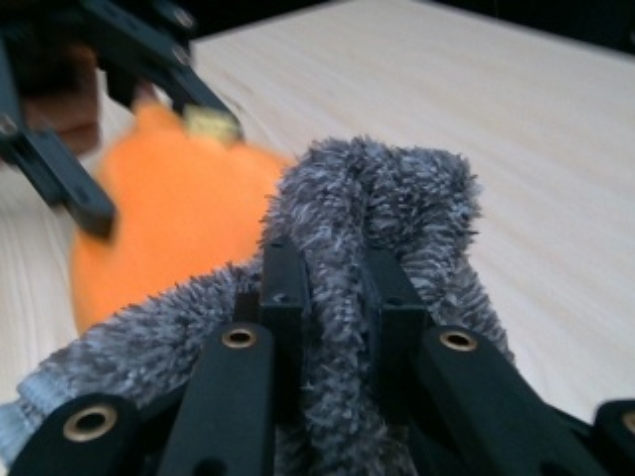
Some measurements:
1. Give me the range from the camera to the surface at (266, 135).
35.3 centimetres
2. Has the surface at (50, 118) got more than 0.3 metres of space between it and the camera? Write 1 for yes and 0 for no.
0
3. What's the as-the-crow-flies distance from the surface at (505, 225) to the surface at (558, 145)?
10.6 centimetres
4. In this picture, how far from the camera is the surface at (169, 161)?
14.6 centimetres
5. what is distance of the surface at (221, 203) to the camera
13.6 centimetres
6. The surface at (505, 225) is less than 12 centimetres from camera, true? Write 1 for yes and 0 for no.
0
